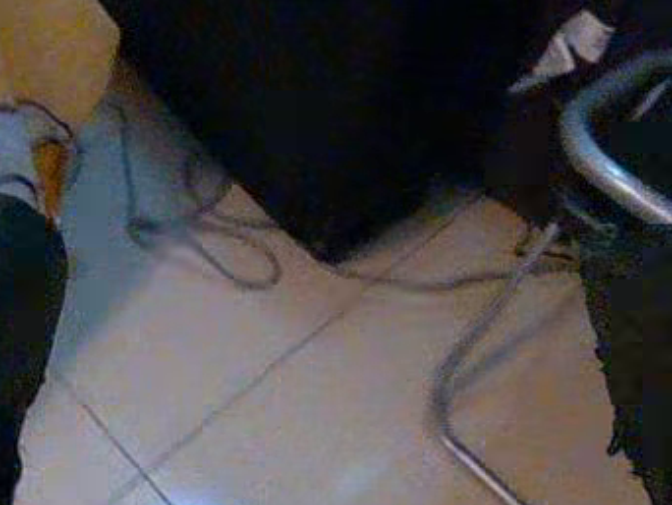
**Camera-to-spot at pixel [635, 4] range? A rough figure will do. Answer in a sentence.**
The distance between the camera and the spot at pixel [635, 4] comes out to 75 cm.

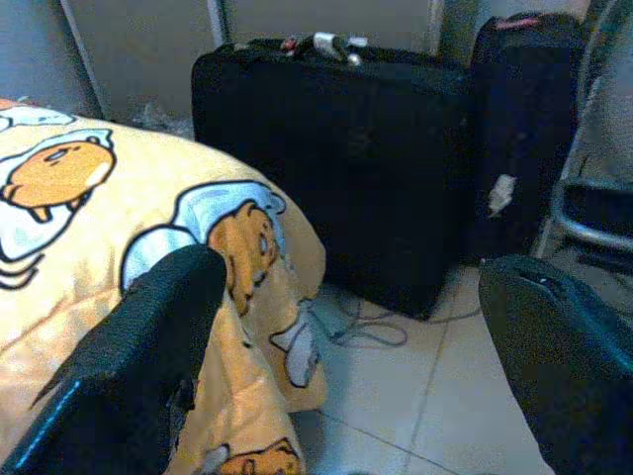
**Camera-to-large black suitcase at [345, 149] range? A rough figure will do. Answer in a sentence.**
The distance between the camera and the large black suitcase at [345, 149] comes out to 83 cm.

